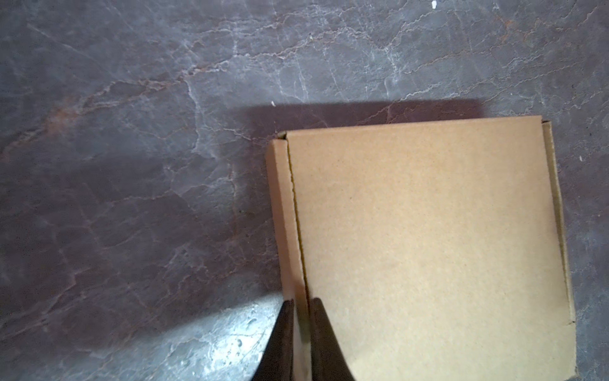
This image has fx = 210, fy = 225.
[request] How far left or right of the fingertips is the cardboard at column 417, row 213? Measure in centimetres. Round it. Reply in plain English.
[reply] Maybe 7 centimeters to the right.
[request] How much up-down offset separates the cardboard at column 417, row 213 from the TCP's approach line in the tool frame? Measure in centimetres. Round it. Reply in plain English.
[reply] 2 centimeters up.
[request] Along the gripper's pointing direction, how far is the fingertip plane from the cardboard at column 417, row 213? Measure in centimetres. Round it. Reply in plain English.
[reply] 4 centimeters forward.
